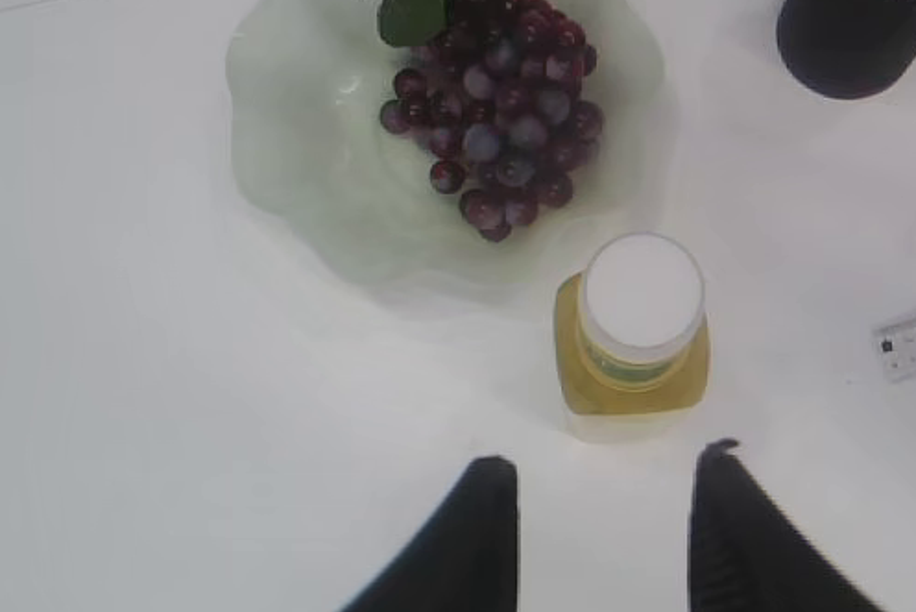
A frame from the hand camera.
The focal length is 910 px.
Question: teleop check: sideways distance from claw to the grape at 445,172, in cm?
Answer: Left 7.9 cm

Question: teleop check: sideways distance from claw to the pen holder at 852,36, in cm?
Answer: Right 12.9 cm

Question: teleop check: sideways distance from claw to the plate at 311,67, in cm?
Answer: Left 15.5 cm

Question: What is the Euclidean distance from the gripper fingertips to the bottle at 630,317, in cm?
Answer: 16.0 cm

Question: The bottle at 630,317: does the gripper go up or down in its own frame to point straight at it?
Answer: Down

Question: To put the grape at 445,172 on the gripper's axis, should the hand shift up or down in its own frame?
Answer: Down

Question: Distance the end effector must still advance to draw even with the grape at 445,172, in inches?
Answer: 14.2 in

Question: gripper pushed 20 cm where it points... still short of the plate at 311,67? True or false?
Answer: True

